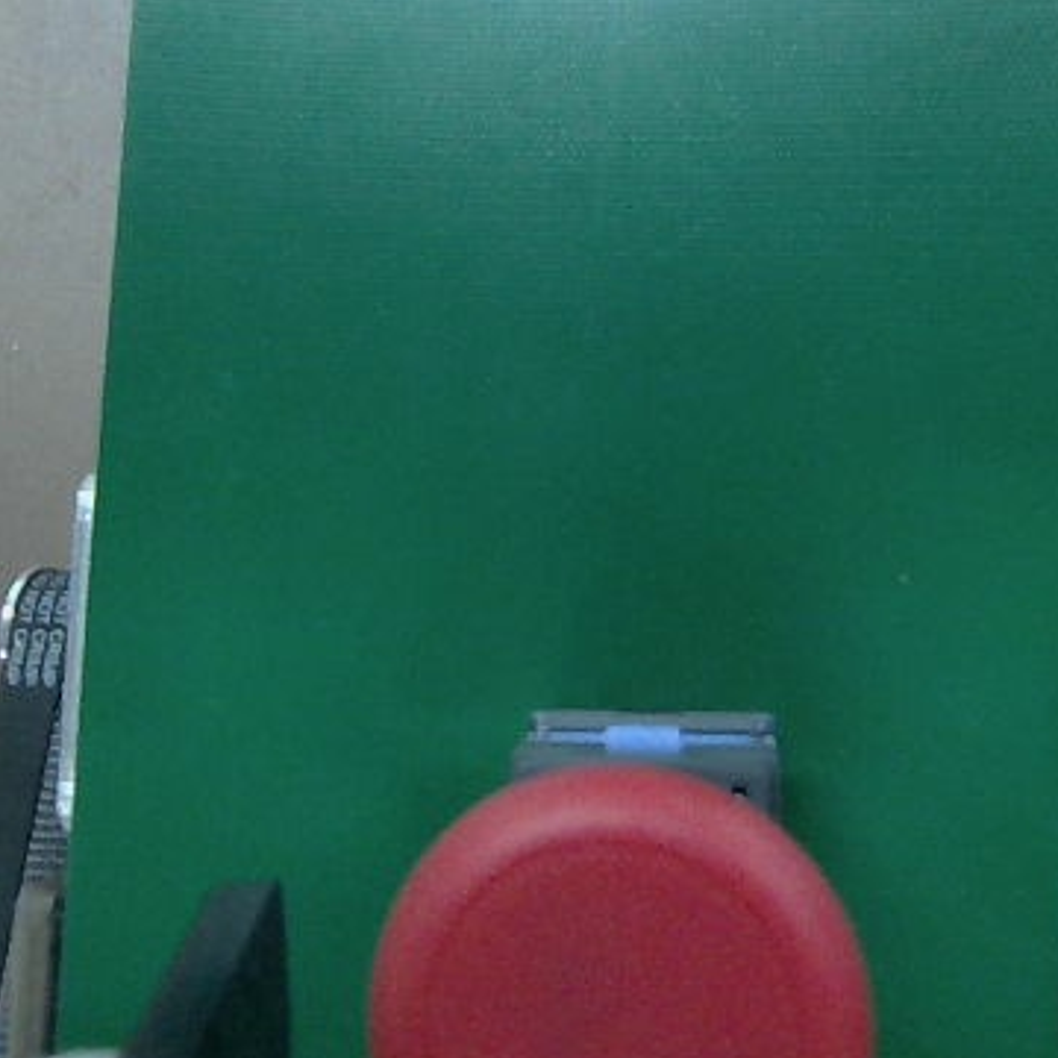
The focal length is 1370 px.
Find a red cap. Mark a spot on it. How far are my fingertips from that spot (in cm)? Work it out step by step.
Where the fingertips would meet: pixel (668, 912), depth ≈ 16.0 cm
Red cap: pixel (615, 950), depth ≈ 13.6 cm
Forward = object depth - fingertip depth = 13.6 - 16.0 = -2.4 cm
Right of the fingertips ≈ -0.7 cm
Down from the fingertips ≈ -0.5 cm
Distance = √(forward² + right² + down²) = √((-2.4)² + (-0.7)² + (-0.5)²) = 2.5 cm
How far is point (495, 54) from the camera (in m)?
0.186
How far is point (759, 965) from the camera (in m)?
0.134
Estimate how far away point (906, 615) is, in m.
0.173
